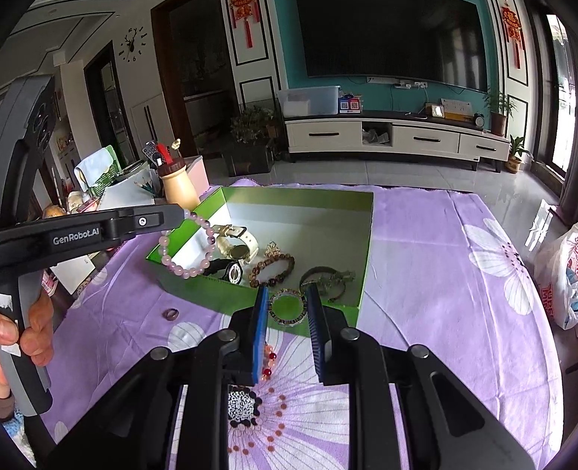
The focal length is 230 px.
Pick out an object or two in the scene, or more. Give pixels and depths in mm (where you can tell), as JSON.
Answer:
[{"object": "green box", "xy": [188, 247], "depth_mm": 354}, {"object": "small ring", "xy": [171, 314]}, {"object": "thin dark ring bracelet", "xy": [287, 307]}, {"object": "plastic bag", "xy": [566, 277]}, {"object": "brown bead bracelet", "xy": [272, 270]}, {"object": "purple flowered cloth", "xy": [442, 270], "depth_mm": 275}]

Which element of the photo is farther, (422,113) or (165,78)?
(165,78)

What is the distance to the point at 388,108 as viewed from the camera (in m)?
1.669

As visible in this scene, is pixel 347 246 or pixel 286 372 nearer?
pixel 286 372

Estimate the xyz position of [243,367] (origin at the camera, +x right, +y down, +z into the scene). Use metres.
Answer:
(-0.015, 0.043, 0.066)

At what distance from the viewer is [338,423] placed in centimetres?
15.5

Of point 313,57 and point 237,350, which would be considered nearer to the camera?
point 237,350

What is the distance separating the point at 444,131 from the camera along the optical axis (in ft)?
4.502

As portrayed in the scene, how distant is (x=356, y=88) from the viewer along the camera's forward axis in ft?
5.352

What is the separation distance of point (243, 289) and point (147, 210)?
0.384 feet

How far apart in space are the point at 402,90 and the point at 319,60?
76.1 centimetres

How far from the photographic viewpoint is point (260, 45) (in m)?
1.526

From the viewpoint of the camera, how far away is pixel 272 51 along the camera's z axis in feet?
5.108

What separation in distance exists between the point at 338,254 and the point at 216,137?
3430mm

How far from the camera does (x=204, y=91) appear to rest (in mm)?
3114

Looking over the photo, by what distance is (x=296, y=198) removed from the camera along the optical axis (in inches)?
14.80

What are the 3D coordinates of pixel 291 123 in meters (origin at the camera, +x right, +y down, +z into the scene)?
(0.016, -0.881, 1.678)

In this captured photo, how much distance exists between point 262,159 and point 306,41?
1.129 metres
